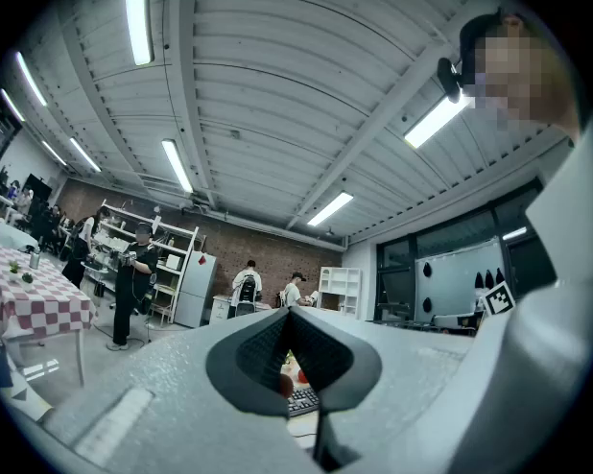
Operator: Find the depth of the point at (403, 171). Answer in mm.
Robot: 1693 mm.
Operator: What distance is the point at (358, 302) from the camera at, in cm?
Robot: 301.6 cm.
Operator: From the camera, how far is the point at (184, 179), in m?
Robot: 1.916 m.
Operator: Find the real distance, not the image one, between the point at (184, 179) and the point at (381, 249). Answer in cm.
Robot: 441.0 cm.
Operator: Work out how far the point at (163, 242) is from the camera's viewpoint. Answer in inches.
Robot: 105.4 in.
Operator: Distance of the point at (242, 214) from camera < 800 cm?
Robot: Yes.
